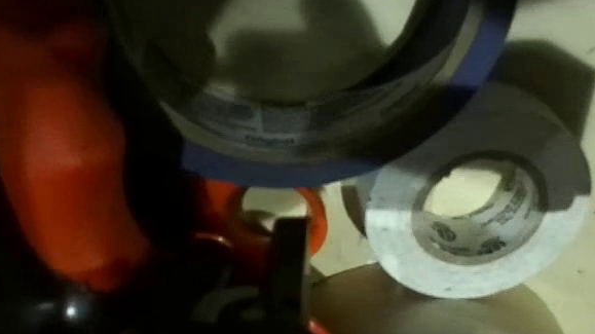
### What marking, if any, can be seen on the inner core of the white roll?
Dark printed markings are visible on the inner core of the white roll.

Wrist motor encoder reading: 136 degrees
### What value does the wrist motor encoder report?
The wrist motor encoder reports 136 degrees.

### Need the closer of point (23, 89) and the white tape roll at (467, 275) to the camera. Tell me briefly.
Point (23, 89) is the nearer one.

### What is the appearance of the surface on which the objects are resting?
The objects are resting on a pale, cream-coloured surface with shadows cast across it.

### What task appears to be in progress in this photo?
The gripper appears to be positioned near several rolls of tape, possibly in order to pick one up.

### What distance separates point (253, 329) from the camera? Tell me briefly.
About 112 mm from the camera.

